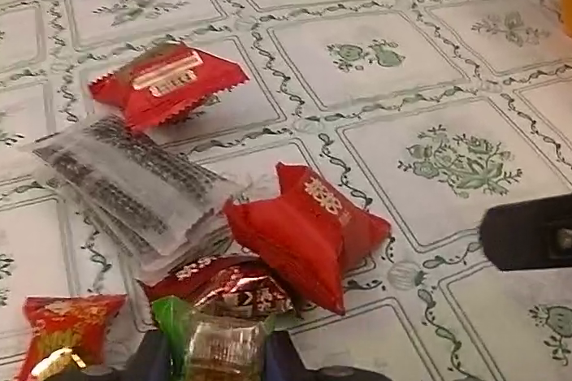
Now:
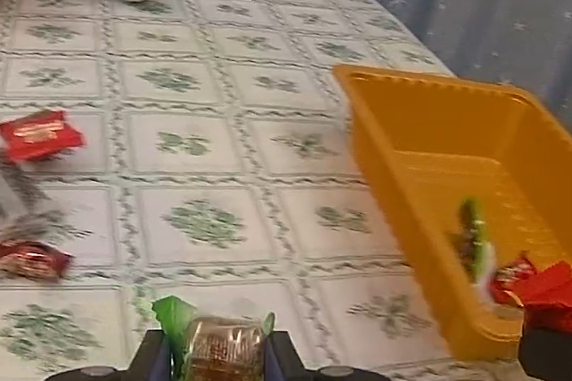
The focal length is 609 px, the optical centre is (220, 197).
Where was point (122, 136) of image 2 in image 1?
[278, 62]
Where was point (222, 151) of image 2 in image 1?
[421, 55]
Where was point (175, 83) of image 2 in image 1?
out of view
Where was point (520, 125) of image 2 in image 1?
out of view
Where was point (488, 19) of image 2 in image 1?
out of view
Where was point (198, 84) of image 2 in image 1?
out of view
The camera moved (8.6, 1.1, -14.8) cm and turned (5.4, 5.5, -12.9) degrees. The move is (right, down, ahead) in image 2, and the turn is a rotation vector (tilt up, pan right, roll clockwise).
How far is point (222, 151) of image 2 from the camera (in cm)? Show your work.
In image 1: (421, 55)
Lens distortion: too large to triangulate
Depth ≈ 46.1 cm
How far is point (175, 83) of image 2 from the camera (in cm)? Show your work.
In image 1: out of view, so can't triangulate
Depth ≈ 52.1 cm
